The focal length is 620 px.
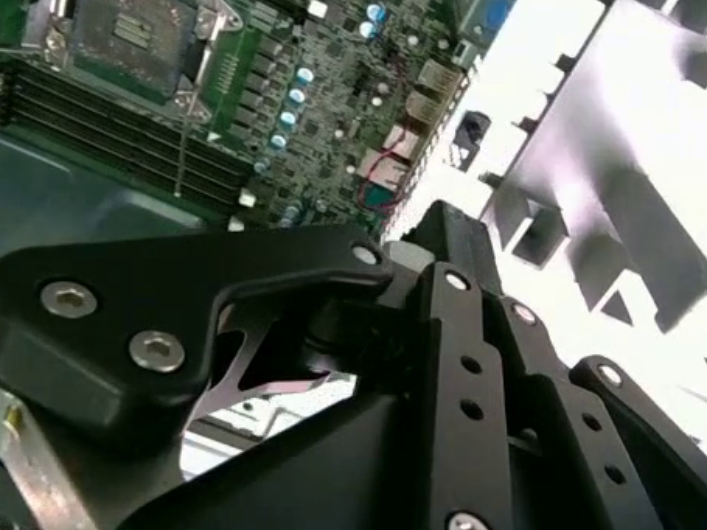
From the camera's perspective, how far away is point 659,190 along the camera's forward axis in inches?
14.27

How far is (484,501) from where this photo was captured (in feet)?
0.225

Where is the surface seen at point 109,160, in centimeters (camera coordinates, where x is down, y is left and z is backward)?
(-6.2, 14.4, -37.8)

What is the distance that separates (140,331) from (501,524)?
49 mm

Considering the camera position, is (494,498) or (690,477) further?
(690,477)

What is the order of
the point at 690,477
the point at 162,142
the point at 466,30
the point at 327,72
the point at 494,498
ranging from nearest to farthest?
the point at 494,498, the point at 690,477, the point at 466,30, the point at 327,72, the point at 162,142

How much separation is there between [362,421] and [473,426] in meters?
0.015

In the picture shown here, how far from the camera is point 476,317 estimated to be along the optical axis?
0.363 feet

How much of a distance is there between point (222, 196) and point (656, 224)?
248 mm

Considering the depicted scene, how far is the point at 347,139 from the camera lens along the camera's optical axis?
356mm

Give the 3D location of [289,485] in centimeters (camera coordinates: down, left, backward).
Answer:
(2.5, 0.7, -7.0)

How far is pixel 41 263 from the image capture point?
83mm

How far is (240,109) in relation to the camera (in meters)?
0.347

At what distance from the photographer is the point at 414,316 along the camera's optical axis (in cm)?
11.2

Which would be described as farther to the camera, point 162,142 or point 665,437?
point 162,142

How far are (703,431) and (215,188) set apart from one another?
1.346ft

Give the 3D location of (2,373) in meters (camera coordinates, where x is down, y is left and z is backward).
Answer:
(0.013, 0.042, -0.076)

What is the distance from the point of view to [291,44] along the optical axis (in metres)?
0.333

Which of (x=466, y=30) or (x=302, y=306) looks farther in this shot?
(x=466, y=30)

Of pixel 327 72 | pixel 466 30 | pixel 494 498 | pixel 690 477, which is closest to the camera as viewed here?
pixel 494 498

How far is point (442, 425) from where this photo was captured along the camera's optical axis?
3.07 inches

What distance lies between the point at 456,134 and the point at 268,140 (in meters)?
0.189

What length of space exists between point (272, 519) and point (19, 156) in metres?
0.366
